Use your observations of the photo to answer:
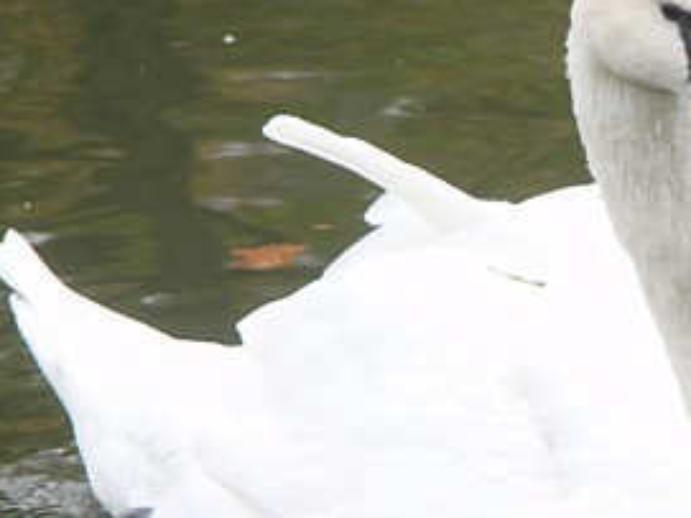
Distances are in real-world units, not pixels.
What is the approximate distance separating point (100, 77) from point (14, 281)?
454cm

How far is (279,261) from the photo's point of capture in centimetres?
1565

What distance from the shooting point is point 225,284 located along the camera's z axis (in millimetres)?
15416

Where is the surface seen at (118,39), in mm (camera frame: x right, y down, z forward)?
(-722, -699, 19472)

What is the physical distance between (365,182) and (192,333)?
80.3 inches

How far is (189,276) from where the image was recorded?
611 inches

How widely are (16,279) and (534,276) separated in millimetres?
2141

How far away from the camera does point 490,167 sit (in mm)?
16684

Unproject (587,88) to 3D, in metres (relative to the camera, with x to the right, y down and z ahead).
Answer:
(0.44, -0.31, 11.00)

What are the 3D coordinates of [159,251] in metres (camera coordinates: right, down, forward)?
(-0.48, -0.02, 15.84)

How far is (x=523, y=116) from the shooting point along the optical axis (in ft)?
57.4

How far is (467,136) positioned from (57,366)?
3.73m

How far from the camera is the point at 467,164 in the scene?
16733mm

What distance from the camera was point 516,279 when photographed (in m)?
12.3

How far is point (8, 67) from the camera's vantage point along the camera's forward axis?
62.1ft

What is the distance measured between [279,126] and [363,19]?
7182mm

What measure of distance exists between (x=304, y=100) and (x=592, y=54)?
704cm

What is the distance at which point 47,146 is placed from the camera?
17.4m
